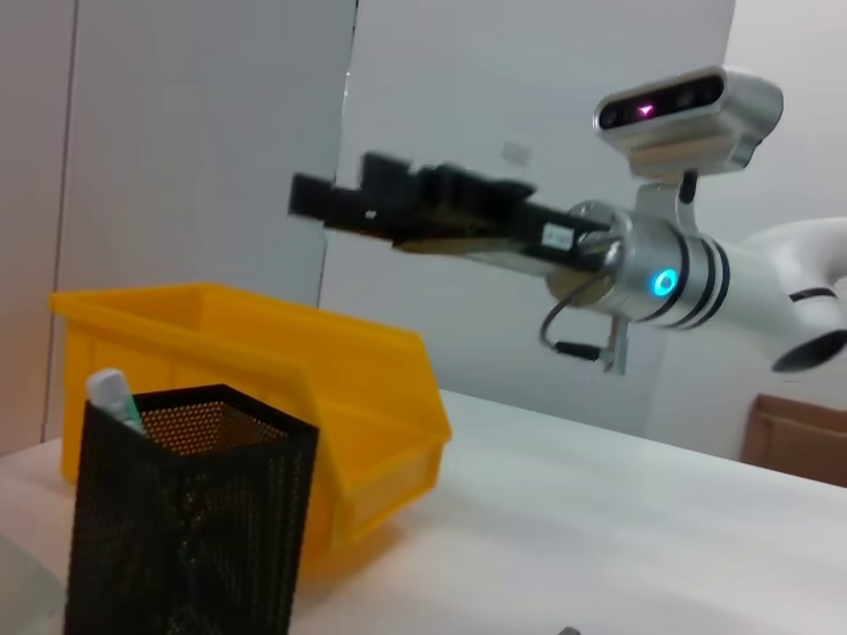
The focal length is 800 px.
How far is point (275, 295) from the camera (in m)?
0.842
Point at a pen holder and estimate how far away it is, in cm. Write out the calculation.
Pixel: (189, 521)
Endpoints: (77, 503), (304, 525)
Apparent size = √((304 − 77)² + (525 − 503)²) = 228 px
Real size ≈ 9.4 cm
Depth = focal length × real size ÷ apparent size = 800 × 9.4 ÷ 228 = 33.0 cm
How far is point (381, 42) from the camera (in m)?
0.893
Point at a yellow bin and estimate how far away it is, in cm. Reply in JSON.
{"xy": [354, 377], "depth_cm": 53.9}
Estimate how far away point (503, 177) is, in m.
0.901
